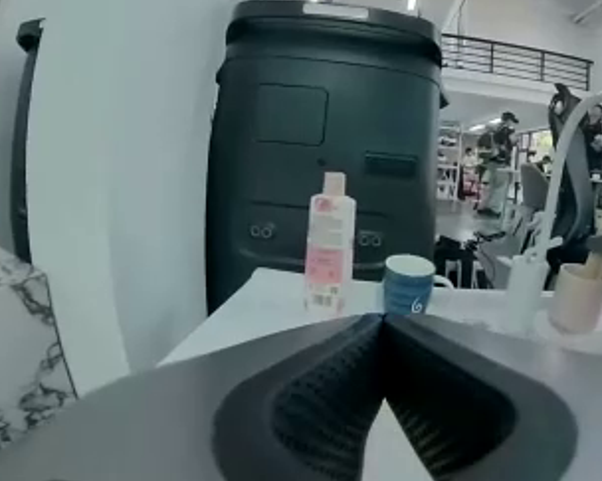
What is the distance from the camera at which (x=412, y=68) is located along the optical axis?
0.535 metres

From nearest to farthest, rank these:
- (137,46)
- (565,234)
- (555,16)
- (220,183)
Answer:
(137,46) → (220,183) → (565,234) → (555,16)

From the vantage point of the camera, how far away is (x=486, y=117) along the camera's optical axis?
480.7 cm

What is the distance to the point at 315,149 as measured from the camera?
591mm

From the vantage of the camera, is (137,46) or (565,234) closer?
(137,46)

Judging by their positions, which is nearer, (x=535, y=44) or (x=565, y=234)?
(x=565, y=234)

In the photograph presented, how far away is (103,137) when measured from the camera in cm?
35.5

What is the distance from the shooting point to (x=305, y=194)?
24.35 inches

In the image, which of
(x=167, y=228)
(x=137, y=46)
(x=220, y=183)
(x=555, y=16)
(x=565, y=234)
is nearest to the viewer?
(x=137, y=46)

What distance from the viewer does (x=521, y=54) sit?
4038 mm

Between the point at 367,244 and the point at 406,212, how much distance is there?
4.31 inches

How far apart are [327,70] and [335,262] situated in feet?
1.296

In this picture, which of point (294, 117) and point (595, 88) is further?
point (595, 88)

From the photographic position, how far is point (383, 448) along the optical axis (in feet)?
0.787

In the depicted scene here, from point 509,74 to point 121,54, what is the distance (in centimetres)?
646.8

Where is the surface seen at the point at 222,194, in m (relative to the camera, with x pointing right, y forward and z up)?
(-0.171, 0.659, 0.095)

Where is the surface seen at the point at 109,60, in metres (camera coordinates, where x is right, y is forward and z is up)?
(-0.256, 0.322, 0.210)

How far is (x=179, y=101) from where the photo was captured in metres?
0.465

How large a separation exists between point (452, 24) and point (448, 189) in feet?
10.863

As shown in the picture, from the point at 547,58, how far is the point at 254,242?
6.855 metres

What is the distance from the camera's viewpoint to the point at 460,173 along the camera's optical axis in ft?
16.627

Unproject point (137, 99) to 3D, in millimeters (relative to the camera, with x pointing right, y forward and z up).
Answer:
(-237, 382, 182)

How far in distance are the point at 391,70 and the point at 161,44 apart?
0.436 m
